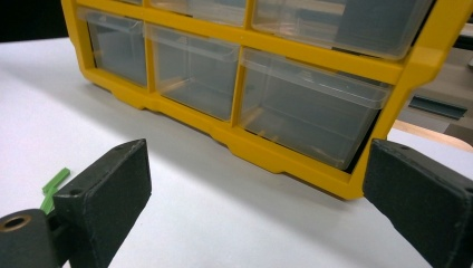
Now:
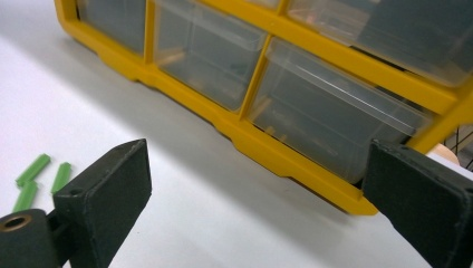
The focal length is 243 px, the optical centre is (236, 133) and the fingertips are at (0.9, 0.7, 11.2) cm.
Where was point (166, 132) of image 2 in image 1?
[168, 145]
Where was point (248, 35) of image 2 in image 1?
[225, 50]
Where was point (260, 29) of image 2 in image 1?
[235, 44]
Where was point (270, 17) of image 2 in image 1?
[239, 32]
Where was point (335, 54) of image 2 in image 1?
[298, 51]
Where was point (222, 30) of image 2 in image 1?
[204, 51]
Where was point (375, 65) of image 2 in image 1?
[332, 54]
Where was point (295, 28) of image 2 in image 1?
[261, 37]
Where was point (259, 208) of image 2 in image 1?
[255, 201]
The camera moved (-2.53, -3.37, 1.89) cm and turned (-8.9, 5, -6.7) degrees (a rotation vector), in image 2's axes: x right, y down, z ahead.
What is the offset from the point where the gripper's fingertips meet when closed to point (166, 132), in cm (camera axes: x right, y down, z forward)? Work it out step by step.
Same point in image 1: (168, 145)
Lens distortion: small
Corrected for the turn = (168, 145) rotated by (8.9, -5, 6.7) degrees = (145, 97)
Parallax in y = 97 - 132 = -35 px
Pixels from centre = 97 - 133 = -36 px
Depth = (focal length * move down - pixels from centre * move ahead) / parallax = (243 * (-3.37) - (-36) * 1.89) / (-35) = (-818.91 - (-68.04)) / (-35) = -750.87 / (-35) = 21.5 cm
Right of the camera = (x - centre x) * depth / focal length = (166 - 236) * 21.5 / 243 = -6.2 cm
Down from the camera = (y - centre y) * depth / focal length = (132 - 133) * 21.5 / 243 = -0.1 cm
From the fingertips = (right, down, depth) - fingertips = (-6.2, -0.1, 21.5) - (0.9, 0.7, 11.2) = (-7.1, -0.8, 10.3) cm
Between the fingers? no
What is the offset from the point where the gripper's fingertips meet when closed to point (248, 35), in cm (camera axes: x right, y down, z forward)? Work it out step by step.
Same point in image 1: (225, 50)
Lens distortion: small
Corrected for the turn = (225, 50) rotated by (8.9, -5, 6.7) degrees = (215, 2)
Parallax in x = 215 - 248 = -33 px
Pixels from centre = 215 - 236 = -21 px
Depth = (focal length * move right - pixels from centre * move ahead) / parallax = (243 * (-2.53) - (-21) * 1.89) / (-33) = (-614.79 - (-39.69)) / (-33) = -575.1 / (-33) = 17.4 cm
Right of the camera = (x - centre x) * depth / focal length = (248 - 236) * 17.4 / 243 = 0.9 cm
Down from the camera = (y - centre y) * depth / focal length = (35 - 133) * 17.4 / 243 = -7.0 cm
From the fingertips = (right, down, depth) - fingertips = (0.9, -7.0, 17.4) - (0.9, 0.7, 11.2) = (0.0, -7.7, 6.2) cm
Between the fingers? no
